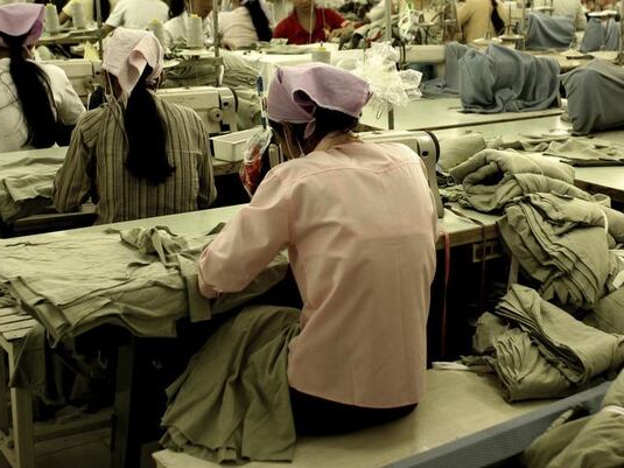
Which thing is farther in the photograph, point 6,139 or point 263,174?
point 6,139

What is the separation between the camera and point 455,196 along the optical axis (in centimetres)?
319

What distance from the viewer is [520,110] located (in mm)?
4949

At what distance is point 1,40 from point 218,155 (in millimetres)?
1027

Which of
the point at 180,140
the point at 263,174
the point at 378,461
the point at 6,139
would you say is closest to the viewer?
the point at 378,461

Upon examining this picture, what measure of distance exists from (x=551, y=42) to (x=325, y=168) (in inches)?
216

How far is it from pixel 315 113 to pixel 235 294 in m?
0.48

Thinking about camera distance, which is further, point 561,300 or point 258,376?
point 561,300

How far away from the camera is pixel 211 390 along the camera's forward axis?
224 centimetres

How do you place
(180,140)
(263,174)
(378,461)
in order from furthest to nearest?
(180,140) → (263,174) → (378,461)

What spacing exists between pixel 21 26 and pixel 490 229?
2.14m

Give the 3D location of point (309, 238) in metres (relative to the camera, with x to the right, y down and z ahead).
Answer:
(0.00, 0.01, 2.15)

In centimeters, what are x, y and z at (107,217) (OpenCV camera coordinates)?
(-67, -5, 324)

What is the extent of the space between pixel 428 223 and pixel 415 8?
14.4 feet

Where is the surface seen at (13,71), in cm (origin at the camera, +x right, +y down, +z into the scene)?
(-120, -65, 399)

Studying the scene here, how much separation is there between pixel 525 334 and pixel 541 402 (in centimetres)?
20

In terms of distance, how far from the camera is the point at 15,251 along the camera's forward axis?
2.51 metres

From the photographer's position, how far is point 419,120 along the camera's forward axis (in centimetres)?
468

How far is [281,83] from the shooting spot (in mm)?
2234

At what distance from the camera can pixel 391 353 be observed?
2173 millimetres

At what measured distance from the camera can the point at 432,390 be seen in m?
2.47

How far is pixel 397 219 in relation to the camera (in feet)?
7.08

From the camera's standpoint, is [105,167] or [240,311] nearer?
[240,311]
